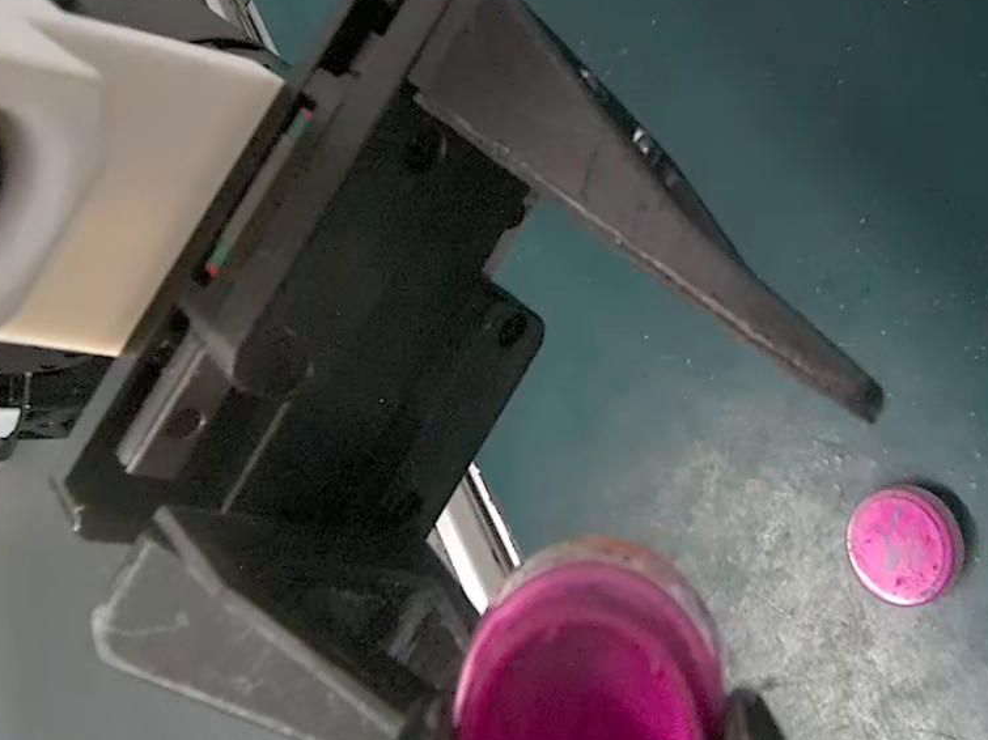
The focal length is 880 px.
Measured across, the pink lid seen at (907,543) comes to 3.4 cm.
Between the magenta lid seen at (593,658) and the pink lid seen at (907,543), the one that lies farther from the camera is the pink lid.
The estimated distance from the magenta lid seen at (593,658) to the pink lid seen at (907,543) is 21.4 cm.
